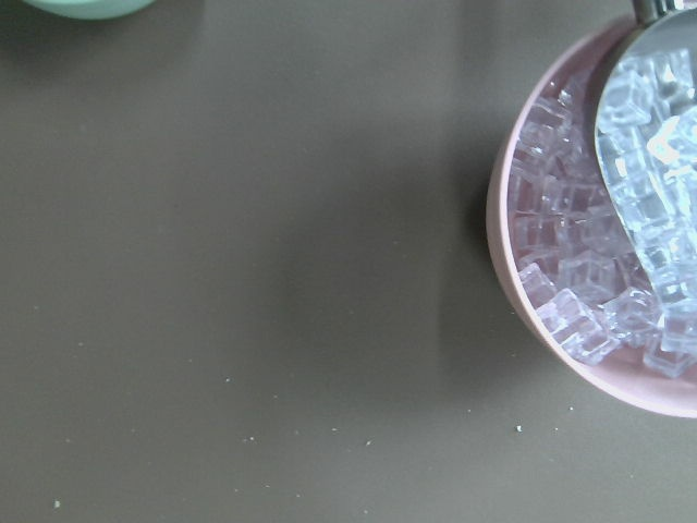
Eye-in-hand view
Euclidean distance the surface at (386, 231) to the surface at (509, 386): 129 mm
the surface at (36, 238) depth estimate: 309 mm
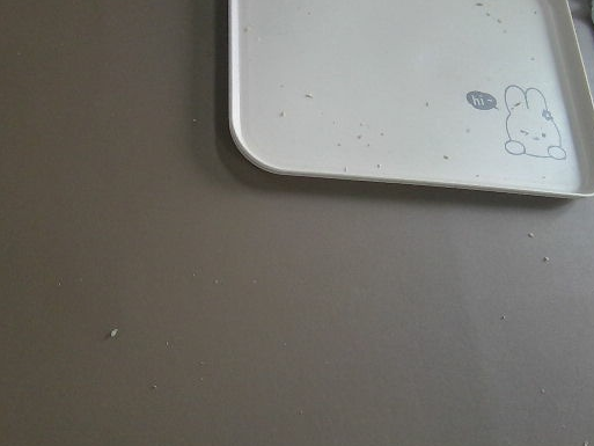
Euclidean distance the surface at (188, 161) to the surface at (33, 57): 108 mm
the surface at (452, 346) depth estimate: 350 mm
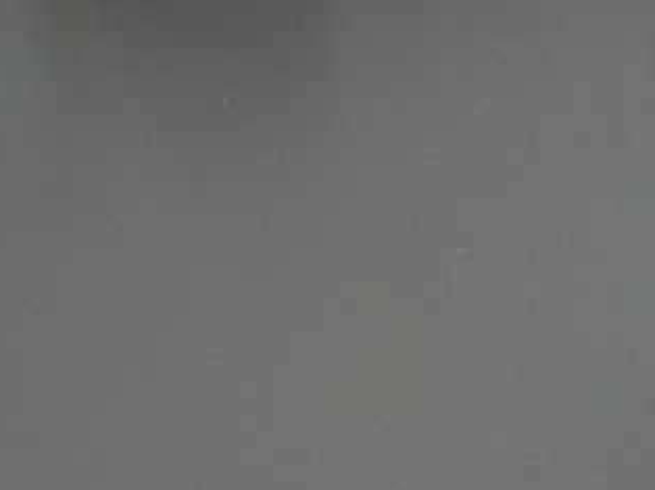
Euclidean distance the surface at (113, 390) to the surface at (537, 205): 164 mm
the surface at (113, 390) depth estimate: 349 mm
